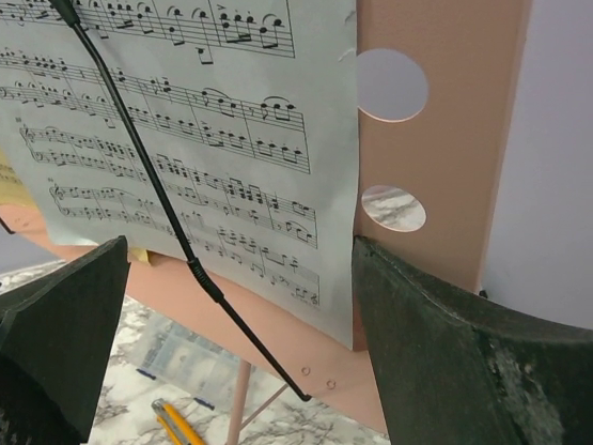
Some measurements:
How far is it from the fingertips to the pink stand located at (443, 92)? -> 8.4 cm.
